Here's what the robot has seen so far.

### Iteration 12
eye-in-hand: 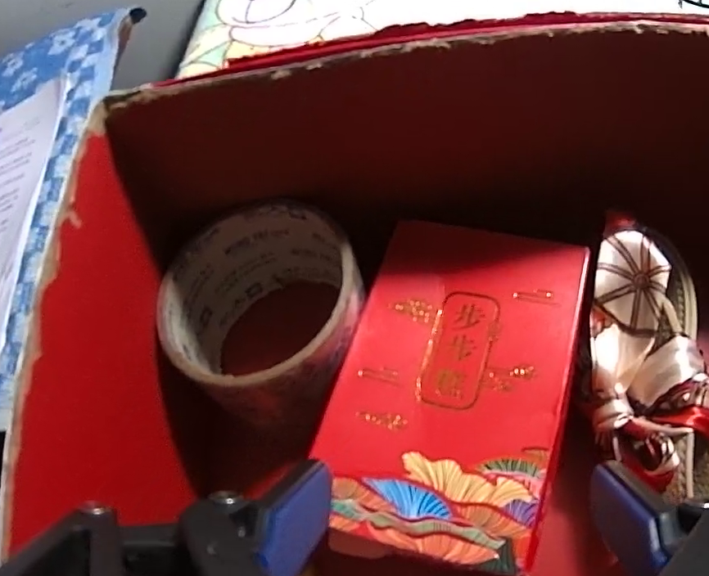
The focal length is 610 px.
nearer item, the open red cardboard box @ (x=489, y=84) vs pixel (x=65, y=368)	Pixel (x=65, y=368).
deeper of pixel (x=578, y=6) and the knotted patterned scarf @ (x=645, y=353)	Pixel (x=578, y=6).
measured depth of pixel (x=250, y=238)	26 cm.
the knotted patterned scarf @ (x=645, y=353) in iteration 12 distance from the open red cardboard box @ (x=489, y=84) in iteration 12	11 cm.
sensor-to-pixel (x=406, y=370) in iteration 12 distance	21 cm.

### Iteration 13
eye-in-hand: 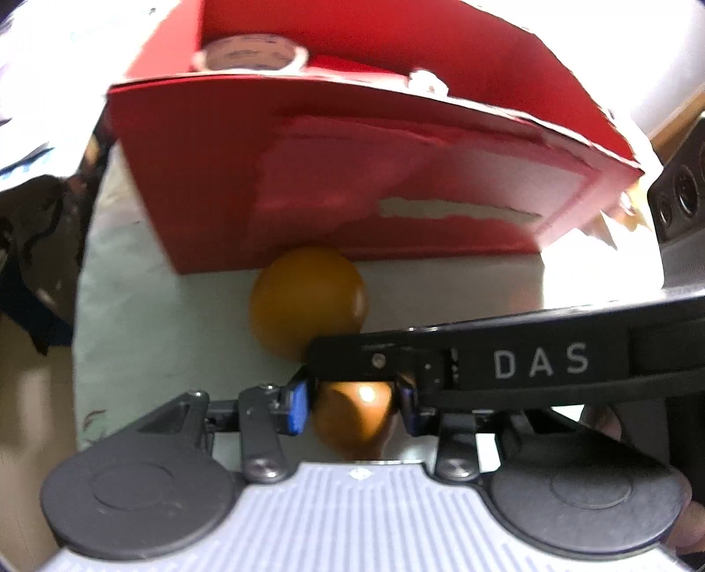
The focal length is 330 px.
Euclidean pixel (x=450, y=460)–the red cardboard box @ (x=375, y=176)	11 cm.
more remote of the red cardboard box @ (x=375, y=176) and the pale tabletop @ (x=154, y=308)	The pale tabletop.
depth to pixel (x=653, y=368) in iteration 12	20 cm.
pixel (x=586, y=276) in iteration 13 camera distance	27 cm.
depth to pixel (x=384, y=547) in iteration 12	19 cm.
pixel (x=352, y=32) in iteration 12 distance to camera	41 cm.
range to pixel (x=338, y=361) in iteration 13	11 cm.
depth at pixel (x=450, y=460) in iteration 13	6 cm.
